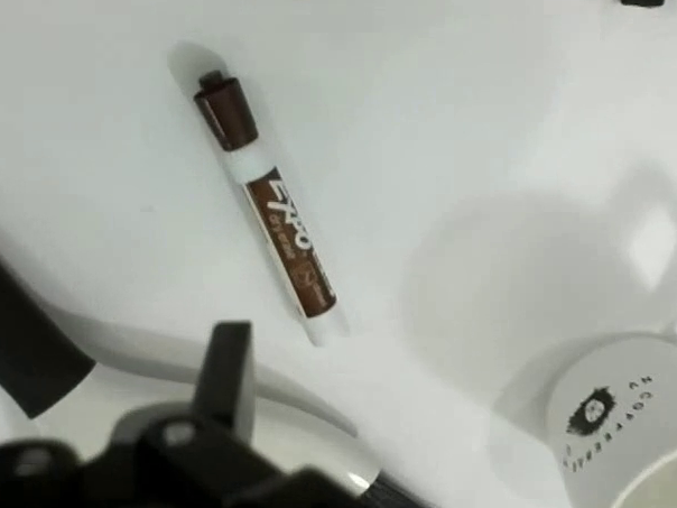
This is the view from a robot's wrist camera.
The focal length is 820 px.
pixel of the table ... (40, 21)
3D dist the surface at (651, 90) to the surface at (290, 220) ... 0.154 m.
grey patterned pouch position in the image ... Not in this picture.
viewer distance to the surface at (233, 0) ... 0.304 m.
